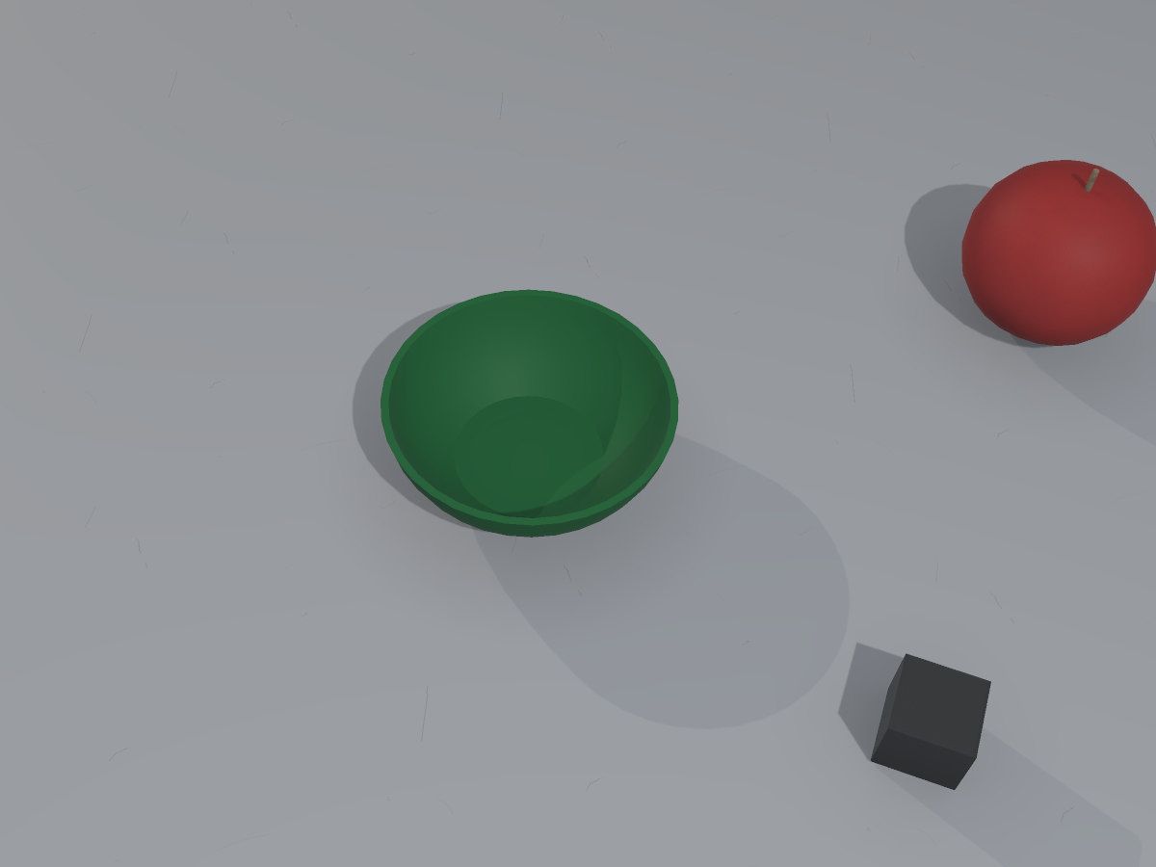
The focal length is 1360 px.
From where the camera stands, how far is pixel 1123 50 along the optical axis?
0.715 meters

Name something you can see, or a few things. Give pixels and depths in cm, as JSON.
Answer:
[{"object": "block", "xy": [932, 722], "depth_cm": 44.8}]

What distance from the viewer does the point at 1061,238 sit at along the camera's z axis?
21.07 inches

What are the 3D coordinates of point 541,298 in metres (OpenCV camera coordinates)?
(-0.014, -0.054, 0.541)

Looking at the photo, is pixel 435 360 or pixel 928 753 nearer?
pixel 928 753

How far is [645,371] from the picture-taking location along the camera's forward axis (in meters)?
0.532

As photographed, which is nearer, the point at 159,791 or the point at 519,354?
the point at 159,791

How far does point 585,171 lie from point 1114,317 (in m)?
0.245

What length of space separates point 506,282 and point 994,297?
0.207 meters

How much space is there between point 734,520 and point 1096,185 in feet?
0.653

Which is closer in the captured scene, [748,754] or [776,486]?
[748,754]

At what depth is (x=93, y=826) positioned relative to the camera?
1.463ft

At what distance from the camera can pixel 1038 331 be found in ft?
1.831

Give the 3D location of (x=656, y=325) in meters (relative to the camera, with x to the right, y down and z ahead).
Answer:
(0.034, -0.047, 0.586)

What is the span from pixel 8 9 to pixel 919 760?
1.885 feet

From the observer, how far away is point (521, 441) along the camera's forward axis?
0.541 m

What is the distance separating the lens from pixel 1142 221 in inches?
21.37

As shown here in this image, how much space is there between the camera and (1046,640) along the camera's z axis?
0.502m
